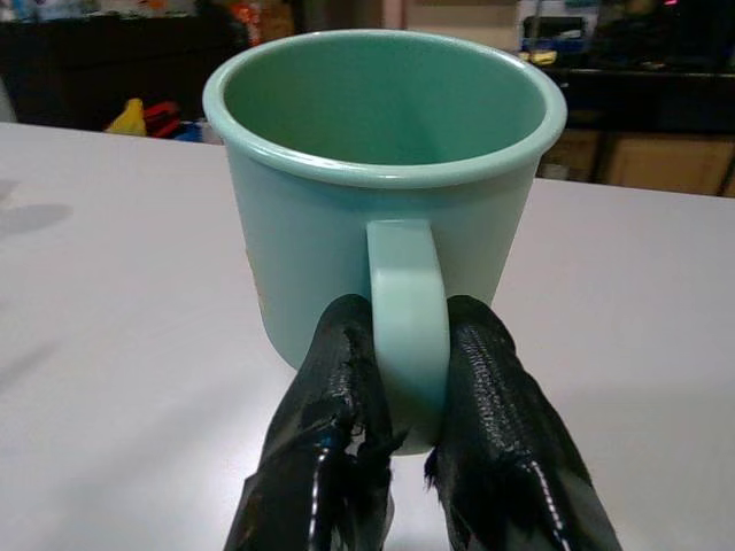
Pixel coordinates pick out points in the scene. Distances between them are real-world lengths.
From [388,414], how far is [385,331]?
0.012m

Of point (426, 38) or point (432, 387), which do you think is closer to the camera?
point (432, 387)

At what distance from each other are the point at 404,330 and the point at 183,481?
0.189m

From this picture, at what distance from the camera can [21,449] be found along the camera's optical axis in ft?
0.755

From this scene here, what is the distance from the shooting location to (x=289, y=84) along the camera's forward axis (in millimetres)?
135

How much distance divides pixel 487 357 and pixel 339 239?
0.135 feet

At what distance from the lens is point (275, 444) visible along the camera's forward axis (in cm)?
6.1

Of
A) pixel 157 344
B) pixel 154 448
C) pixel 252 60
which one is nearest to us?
pixel 252 60

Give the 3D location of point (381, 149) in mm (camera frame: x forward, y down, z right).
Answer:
(160, -41, 5)

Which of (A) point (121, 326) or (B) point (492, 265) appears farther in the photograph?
(A) point (121, 326)

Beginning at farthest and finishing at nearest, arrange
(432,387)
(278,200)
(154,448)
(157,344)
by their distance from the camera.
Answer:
(157,344) → (154,448) → (278,200) → (432,387)

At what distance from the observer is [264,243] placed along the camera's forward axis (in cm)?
10.9

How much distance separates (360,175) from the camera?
0.264 ft

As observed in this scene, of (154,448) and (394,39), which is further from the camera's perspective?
(154,448)

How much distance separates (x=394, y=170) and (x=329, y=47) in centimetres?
7.3

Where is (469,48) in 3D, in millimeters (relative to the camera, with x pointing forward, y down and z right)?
(132, -63, 29)

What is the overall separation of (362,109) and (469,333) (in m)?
0.102

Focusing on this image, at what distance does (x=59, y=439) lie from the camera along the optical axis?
0.771ft

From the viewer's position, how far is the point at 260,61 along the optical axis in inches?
4.85

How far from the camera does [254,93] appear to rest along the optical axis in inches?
4.93

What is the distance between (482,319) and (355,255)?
0.033 metres

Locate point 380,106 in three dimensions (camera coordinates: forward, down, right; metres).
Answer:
(0.151, -0.053, 0.004)

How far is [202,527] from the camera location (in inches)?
7.65
